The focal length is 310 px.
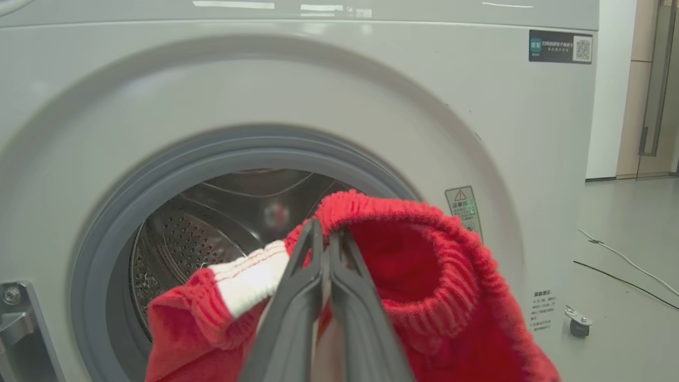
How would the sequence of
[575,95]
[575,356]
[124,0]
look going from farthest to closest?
[575,356]
[575,95]
[124,0]

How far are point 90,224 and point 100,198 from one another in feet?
0.069

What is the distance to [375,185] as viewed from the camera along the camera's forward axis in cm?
23.4

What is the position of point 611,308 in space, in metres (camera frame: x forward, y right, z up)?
(0.981, 0.880, -0.380)

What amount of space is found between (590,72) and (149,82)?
1.069ft

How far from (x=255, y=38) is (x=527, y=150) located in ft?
0.730

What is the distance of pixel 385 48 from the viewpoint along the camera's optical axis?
20.4cm

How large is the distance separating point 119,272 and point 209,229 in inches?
13.60

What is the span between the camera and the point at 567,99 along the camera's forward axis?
0.236 metres

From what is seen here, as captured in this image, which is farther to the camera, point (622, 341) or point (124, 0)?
point (622, 341)

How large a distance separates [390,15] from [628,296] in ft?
4.463

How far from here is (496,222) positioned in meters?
0.266

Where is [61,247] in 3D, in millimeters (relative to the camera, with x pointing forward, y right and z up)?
(204, -195, -40)

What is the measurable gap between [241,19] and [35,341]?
0.908 ft

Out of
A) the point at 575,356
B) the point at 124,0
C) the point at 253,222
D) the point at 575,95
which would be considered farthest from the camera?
the point at 575,356

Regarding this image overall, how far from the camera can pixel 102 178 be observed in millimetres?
199

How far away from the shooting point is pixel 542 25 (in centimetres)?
21.9

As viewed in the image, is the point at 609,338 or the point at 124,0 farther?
the point at 609,338

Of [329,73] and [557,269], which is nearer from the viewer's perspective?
[329,73]

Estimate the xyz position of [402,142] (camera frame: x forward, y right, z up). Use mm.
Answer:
(234, 48, 37)

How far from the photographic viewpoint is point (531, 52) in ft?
0.728

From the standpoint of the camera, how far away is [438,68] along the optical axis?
21.4 centimetres

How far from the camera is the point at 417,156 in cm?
24.0
